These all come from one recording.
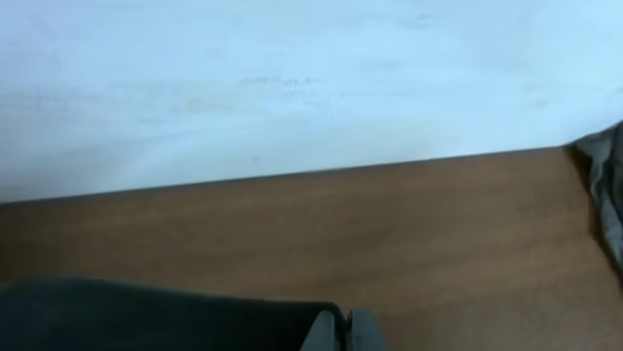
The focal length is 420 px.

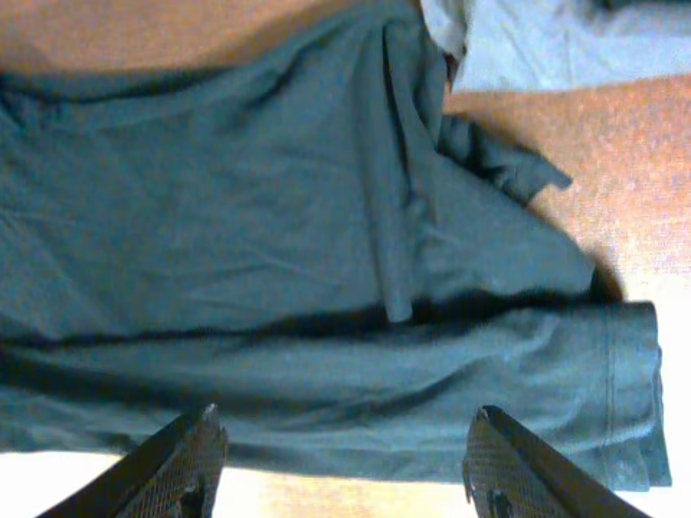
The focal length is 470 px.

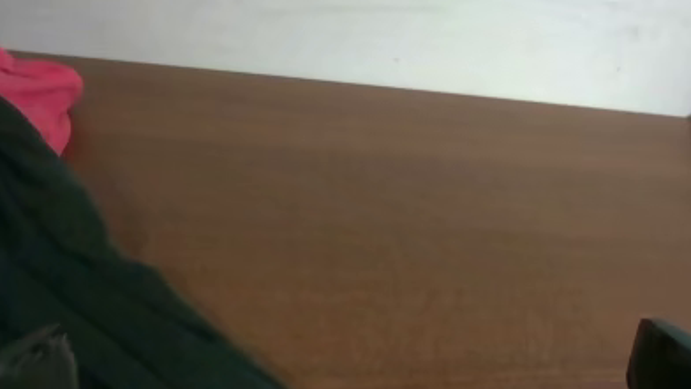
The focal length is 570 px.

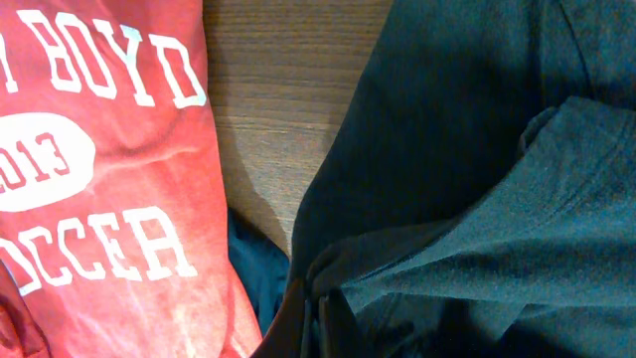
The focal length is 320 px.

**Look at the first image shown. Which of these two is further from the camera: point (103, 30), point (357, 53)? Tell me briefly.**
Probably point (357, 53).

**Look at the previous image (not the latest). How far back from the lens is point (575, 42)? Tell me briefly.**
Estimated at 61.9cm.

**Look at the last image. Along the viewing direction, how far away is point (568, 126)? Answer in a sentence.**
Its depth is about 14.6cm.

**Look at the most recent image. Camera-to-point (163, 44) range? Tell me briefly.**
16.4cm.

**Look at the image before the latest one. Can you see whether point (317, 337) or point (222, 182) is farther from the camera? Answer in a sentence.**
Point (222, 182) sits farther back.

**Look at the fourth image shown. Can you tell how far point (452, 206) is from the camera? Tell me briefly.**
17.3cm.

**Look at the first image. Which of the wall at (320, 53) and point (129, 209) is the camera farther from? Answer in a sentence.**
That's point (129, 209).

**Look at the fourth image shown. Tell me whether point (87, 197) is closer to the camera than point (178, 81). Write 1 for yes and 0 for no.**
0

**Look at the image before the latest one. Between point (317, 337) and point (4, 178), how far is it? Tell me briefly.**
20.8cm

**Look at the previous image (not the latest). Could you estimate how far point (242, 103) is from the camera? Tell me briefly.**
54.6cm or so.

